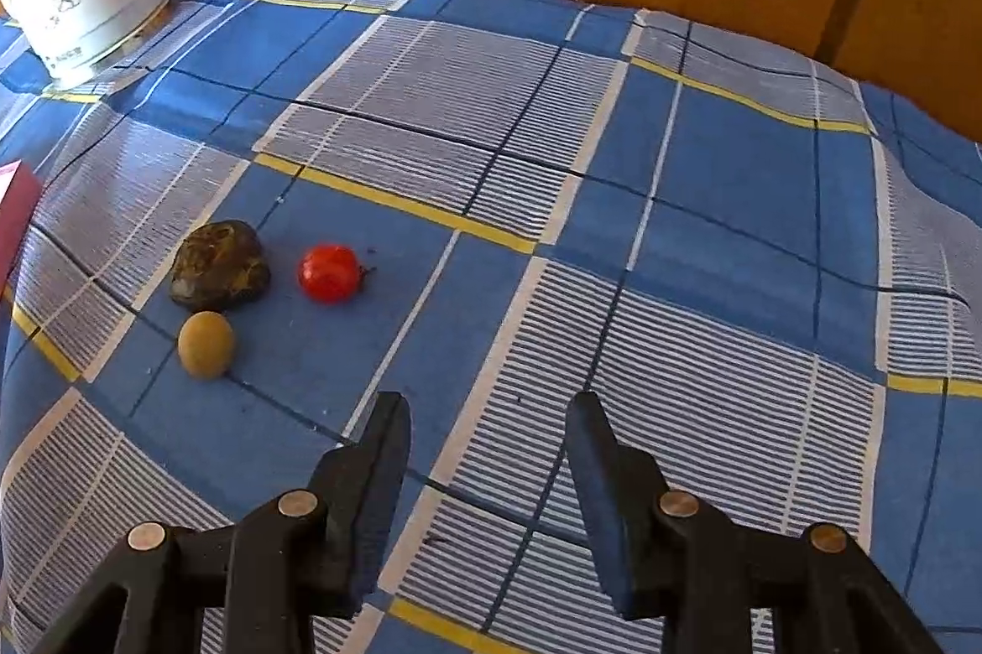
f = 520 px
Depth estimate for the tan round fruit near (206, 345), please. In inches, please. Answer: about 7.4 in
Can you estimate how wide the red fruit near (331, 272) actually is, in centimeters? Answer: about 2.8 cm
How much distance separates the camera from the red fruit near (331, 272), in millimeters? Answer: about 206 mm
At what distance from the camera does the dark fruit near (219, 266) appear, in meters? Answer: about 0.204 m
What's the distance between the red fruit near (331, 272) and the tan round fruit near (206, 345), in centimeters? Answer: about 6.2 cm
